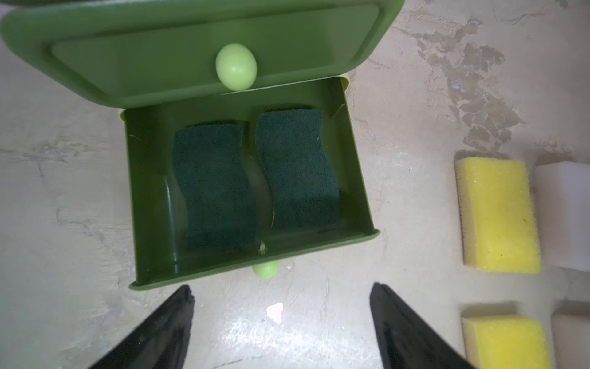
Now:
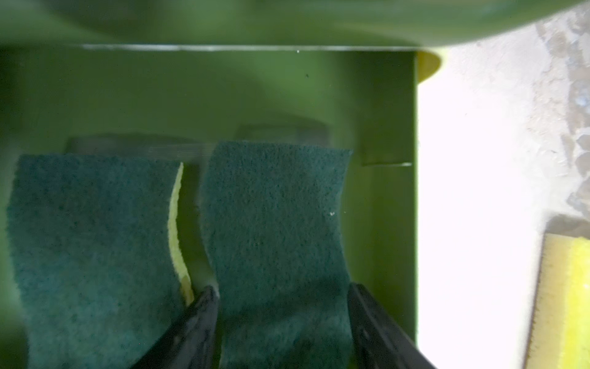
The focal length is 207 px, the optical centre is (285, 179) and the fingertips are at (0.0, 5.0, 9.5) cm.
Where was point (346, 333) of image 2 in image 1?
[335, 196]
